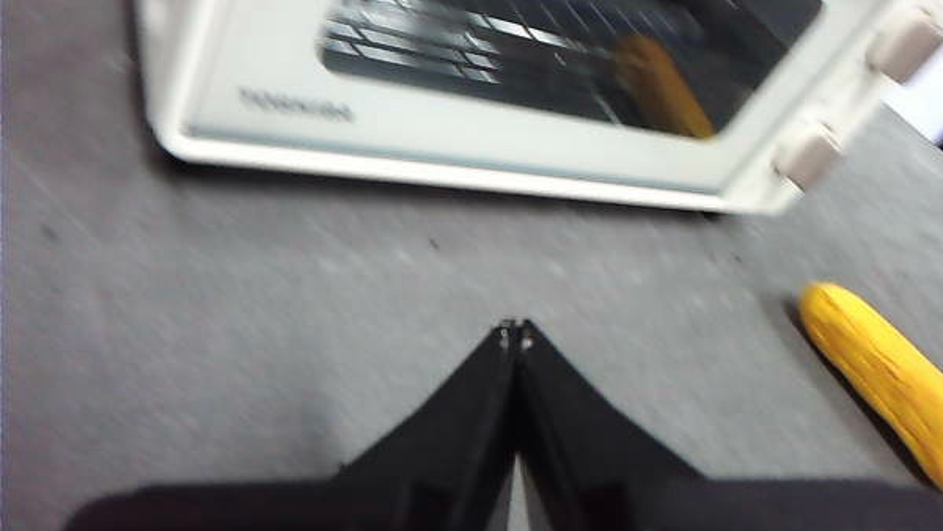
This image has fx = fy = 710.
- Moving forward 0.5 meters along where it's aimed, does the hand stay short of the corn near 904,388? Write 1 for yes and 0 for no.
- 0
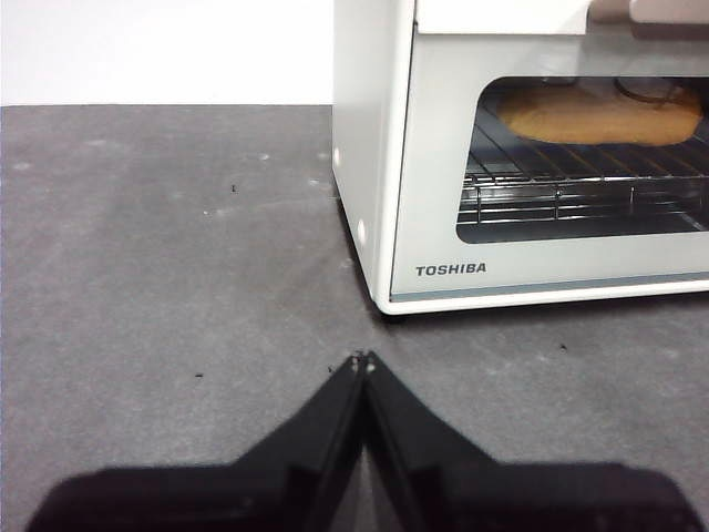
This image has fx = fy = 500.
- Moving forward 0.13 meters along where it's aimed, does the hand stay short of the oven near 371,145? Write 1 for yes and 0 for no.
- 1
